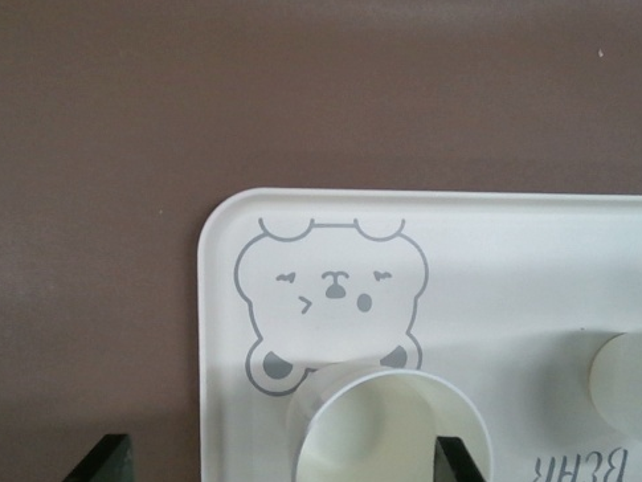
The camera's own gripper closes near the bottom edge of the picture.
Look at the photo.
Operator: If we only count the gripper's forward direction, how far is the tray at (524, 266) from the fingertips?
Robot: About 13.1 centimeters, forward only.
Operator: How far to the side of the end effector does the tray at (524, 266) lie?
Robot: Maybe 12.9 centimeters right.
